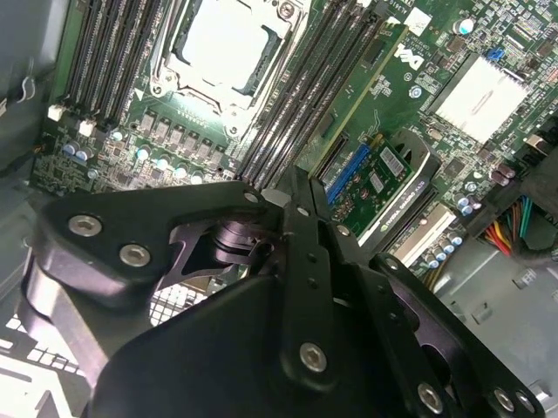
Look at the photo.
Is point (451, 351) nearer the camera than point (404, 232), or is it the reverse? Return JSON. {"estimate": "point (451, 351)"}
Guess how far point (384, 384) is from the lens. [inches] Round it. Return JSON. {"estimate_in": 3}
Depth of point (30, 72) minus depth of point (247, 339) (inches)? Round it. Return JSON. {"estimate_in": 5}
